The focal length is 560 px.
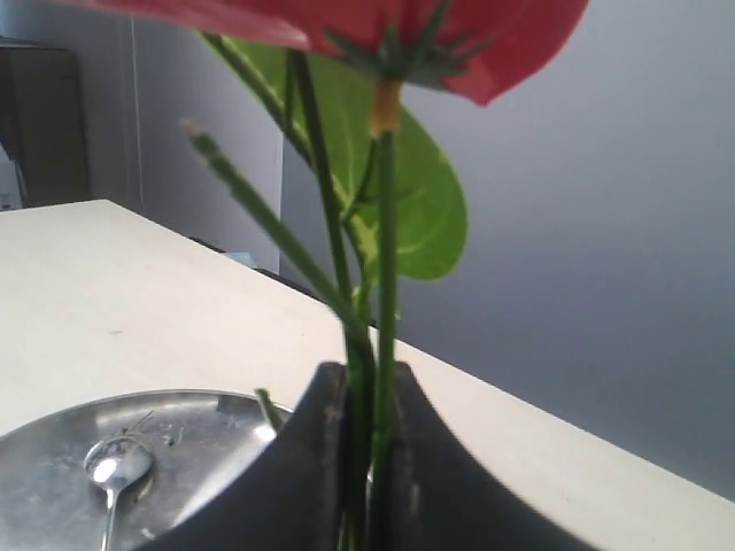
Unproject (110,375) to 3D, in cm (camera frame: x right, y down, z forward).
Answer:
(-19.8, 9.8, 44.2)

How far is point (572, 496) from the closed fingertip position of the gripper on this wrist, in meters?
0.32

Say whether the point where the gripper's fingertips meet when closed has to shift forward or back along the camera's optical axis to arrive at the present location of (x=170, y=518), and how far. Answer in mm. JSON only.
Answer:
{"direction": "forward", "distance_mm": 200}

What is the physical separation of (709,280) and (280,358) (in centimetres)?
38.6

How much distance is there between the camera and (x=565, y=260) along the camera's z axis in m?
0.59

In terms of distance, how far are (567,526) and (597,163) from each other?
0.34 meters

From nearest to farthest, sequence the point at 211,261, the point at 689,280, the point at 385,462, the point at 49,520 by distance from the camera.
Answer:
the point at 385,462, the point at 49,520, the point at 689,280, the point at 211,261

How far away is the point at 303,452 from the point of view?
0.265ft

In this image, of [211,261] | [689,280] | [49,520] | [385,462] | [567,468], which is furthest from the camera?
[211,261]

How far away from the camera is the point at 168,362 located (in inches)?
18.42

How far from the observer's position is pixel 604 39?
53.0 cm

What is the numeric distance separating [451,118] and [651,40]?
0.21 meters

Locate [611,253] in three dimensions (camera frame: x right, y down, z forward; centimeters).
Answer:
(24.2, 0.4, 56.1)

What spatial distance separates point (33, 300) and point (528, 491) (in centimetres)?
46.5

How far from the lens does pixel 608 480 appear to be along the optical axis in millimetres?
395

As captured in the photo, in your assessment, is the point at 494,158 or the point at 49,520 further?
the point at 494,158

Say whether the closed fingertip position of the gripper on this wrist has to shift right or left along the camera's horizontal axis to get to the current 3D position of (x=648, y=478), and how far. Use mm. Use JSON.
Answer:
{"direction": "right", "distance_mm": 200}

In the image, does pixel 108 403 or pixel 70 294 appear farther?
pixel 70 294

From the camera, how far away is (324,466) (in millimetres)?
77

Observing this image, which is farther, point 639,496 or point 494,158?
point 494,158

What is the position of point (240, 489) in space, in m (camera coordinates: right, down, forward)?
(-0.016, 0.030, 0.071)

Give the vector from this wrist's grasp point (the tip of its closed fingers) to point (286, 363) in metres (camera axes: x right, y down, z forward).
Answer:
(-0.067, 0.066, 0.365)

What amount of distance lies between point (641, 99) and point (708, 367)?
25.4 cm

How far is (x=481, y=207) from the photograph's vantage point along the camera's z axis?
64.4 centimetres

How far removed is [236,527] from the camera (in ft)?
0.20

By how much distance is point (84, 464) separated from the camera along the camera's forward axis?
348mm
